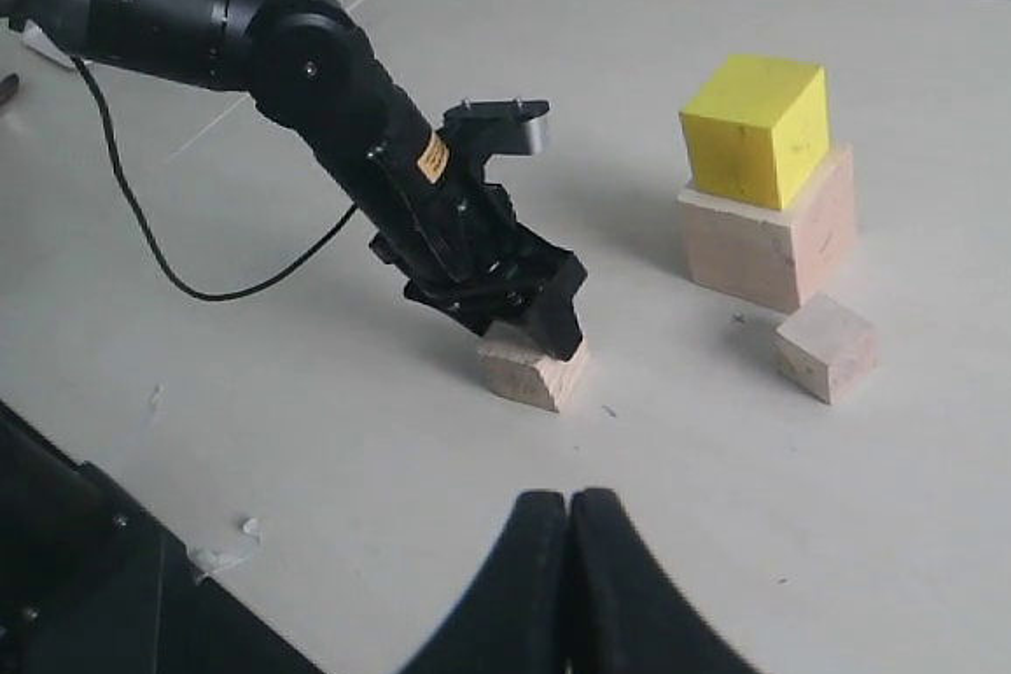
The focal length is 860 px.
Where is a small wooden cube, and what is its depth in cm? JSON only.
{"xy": [826, 344], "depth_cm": 48.6}
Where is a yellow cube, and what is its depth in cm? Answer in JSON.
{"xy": [756, 121], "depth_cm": 47.6}
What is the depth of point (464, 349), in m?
0.623
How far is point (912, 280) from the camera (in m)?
0.548
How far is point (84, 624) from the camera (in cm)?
53.3
